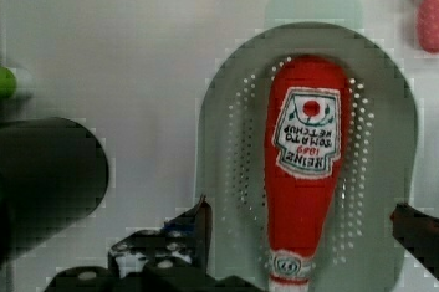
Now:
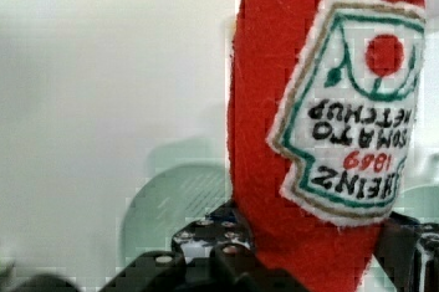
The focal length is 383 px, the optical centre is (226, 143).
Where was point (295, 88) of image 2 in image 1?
moved
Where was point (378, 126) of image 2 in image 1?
moved
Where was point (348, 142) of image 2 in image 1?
moved
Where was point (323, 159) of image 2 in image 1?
moved
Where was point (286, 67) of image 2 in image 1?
moved
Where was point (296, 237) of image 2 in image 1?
moved
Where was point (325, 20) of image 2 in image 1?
moved
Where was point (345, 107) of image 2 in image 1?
moved
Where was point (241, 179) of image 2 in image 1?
moved
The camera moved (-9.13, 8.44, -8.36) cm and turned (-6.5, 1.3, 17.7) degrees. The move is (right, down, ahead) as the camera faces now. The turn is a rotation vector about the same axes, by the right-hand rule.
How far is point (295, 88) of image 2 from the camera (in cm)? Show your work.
In image 1: it moved, so can't triangulate
Depth by eye ~ 11.1 cm
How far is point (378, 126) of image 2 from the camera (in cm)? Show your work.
In image 1: it moved, so can't triangulate
Depth by eye ~ 11.6 cm
